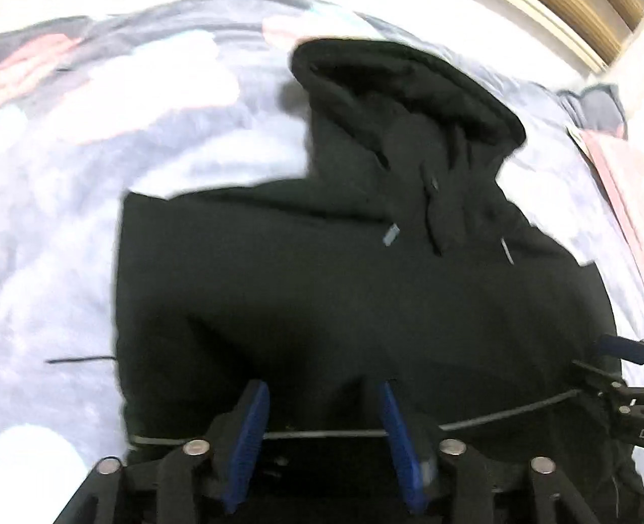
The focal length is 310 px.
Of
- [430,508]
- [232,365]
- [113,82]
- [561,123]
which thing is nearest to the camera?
[430,508]

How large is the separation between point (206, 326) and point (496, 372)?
195 mm

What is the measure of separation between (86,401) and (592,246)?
2.081ft

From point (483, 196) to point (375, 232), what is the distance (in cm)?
14.1

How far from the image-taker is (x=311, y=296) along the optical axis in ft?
0.567

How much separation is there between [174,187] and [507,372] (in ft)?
0.952

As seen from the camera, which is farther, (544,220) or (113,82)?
(544,220)

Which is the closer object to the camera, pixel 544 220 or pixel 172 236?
pixel 172 236

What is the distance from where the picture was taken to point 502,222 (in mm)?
279

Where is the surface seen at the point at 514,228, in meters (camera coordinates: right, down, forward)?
(0.200, -0.041, 0.282)

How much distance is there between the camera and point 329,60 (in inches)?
10.45

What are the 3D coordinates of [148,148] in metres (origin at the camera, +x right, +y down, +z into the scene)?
(-0.154, -0.106, 0.237)

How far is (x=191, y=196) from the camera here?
193mm

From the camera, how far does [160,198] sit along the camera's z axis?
17.8 centimetres

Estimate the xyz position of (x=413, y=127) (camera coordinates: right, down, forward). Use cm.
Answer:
(9.6, -14.8, 30.8)

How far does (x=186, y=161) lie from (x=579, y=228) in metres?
0.544

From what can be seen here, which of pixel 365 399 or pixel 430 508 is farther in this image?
pixel 365 399

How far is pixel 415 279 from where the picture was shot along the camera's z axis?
0.213 meters

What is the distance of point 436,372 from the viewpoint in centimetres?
18.0

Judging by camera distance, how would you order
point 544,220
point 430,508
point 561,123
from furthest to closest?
point 561,123 → point 544,220 → point 430,508

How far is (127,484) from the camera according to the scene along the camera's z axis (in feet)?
0.179

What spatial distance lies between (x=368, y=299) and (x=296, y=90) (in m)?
0.280

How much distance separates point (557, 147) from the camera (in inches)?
20.07
